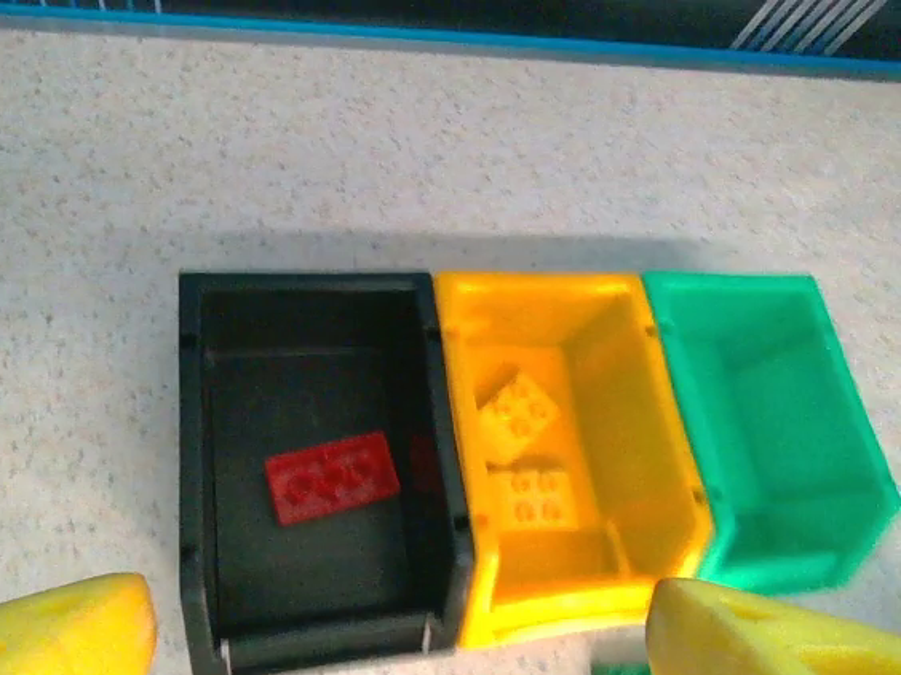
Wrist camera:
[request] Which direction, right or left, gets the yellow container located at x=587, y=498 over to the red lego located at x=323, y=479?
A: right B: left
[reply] B
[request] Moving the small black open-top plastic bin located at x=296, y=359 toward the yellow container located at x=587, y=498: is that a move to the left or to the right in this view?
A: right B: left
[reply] A
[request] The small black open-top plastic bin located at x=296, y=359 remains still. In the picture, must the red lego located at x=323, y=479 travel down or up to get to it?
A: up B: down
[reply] A
